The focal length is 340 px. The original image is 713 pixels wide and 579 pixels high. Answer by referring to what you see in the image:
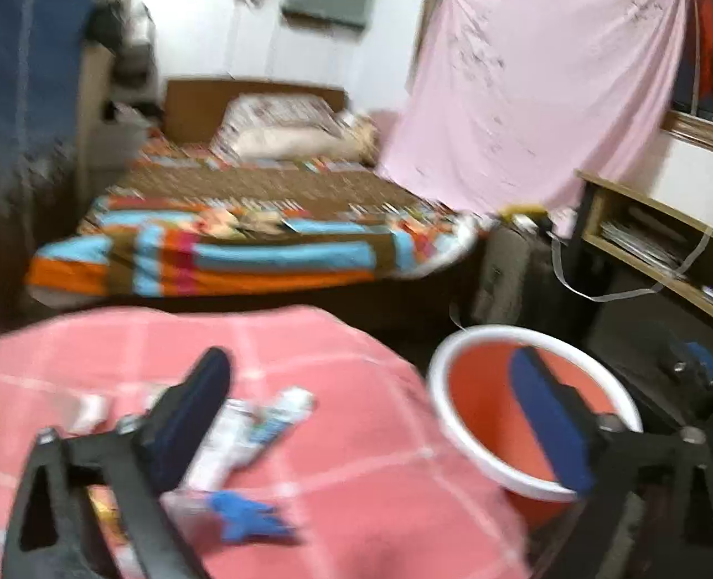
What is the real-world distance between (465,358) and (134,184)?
127.0 centimetres

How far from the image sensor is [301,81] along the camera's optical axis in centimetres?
223.7

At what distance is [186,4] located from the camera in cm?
156.1

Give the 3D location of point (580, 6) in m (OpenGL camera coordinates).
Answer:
(0.820, 1.006, -0.694)

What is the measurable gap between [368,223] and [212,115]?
1779mm

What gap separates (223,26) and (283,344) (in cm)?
260.5

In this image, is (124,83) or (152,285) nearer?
(152,285)

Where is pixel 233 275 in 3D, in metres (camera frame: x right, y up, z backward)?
(-0.246, 0.025, -0.651)

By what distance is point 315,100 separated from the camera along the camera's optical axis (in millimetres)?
1983

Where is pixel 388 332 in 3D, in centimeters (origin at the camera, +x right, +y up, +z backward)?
(8.3, -11.5, -89.4)

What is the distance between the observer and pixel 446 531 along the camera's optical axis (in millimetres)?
159

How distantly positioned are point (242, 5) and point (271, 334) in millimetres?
2657

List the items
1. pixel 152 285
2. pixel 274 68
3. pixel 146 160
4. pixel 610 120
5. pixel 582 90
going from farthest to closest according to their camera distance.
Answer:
pixel 274 68, pixel 146 160, pixel 582 90, pixel 610 120, pixel 152 285

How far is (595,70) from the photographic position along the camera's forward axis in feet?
2.46

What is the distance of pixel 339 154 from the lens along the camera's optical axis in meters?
2.01

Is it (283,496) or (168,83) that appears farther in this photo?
(168,83)

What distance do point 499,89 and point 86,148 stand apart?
2231mm

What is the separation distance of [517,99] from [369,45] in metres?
1.58

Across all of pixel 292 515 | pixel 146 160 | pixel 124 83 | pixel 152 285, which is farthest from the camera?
pixel 124 83

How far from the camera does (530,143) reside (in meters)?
1.08

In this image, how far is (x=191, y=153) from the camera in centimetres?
181.4

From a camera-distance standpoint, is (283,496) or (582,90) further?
(582,90)

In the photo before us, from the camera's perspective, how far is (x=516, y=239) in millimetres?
822
